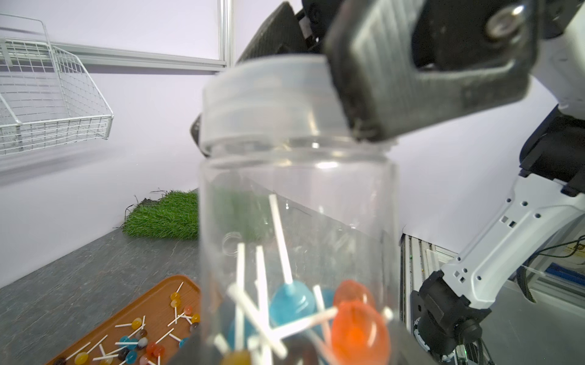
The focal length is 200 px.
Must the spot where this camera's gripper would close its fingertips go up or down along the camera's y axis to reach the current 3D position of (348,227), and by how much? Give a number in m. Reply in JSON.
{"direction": "up", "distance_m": 0.037}

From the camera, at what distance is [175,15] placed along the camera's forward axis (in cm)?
55.8

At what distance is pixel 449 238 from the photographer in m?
0.644

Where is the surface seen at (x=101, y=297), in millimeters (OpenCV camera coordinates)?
(-371, 210, 391)

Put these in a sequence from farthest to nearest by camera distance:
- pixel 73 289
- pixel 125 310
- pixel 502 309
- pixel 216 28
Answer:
1. pixel 216 28
2. pixel 502 309
3. pixel 73 289
4. pixel 125 310

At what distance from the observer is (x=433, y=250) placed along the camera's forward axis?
0.643 m

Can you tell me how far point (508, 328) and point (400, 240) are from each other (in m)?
0.285

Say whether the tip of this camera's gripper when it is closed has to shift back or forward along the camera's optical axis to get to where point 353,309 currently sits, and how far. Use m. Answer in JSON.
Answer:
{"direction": "back", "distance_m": 0.047}

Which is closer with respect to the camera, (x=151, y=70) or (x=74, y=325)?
(x=74, y=325)

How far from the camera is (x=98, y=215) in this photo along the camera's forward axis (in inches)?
20.41

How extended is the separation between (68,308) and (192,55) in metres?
0.640

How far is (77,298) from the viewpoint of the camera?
1.261 ft

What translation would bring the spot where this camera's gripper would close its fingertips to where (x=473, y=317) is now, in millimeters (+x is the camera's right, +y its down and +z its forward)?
(270, 144, 214)

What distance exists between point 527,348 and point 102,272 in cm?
88.8

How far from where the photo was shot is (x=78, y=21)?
400mm

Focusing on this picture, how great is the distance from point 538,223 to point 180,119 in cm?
81.4

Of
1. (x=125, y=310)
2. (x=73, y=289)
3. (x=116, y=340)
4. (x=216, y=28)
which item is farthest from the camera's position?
(x=216, y=28)

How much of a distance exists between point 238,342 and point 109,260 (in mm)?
579

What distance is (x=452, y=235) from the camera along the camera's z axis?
25.11 inches

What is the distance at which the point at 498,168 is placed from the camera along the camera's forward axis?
0.540m

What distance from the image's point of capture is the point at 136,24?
0.485m

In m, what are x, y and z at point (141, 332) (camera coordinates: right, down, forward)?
(-0.259, 0.241, 0.345)

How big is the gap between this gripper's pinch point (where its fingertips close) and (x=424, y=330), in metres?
0.403

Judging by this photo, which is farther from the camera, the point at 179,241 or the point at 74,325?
the point at 179,241

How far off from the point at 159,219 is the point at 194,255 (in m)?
0.132

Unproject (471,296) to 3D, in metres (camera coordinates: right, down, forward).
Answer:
(0.255, 0.157, 0.295)

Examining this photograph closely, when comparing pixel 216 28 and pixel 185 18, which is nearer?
pixel 185 18
